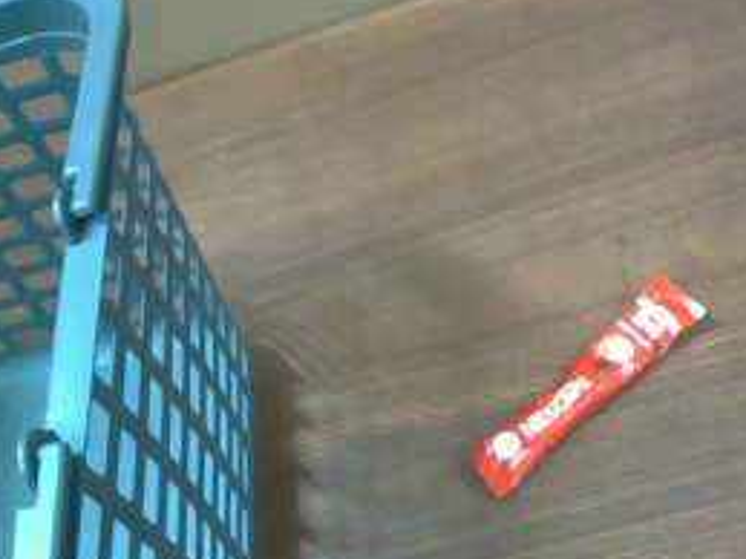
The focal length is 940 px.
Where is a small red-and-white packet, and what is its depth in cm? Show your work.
Location: (661, 315)
Edges: (484, 477), (684, 294)
Span in pixels = √((684 - 484)² + (477 - 294)²) = 271 px
Real span ≈ 15.2 cm
Depth = focal length × real span / span in pixels = 940 × 15.2 / 271 = 52.7 cm
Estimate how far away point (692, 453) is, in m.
0.491
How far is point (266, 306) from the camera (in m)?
0.638
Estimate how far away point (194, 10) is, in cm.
74.7
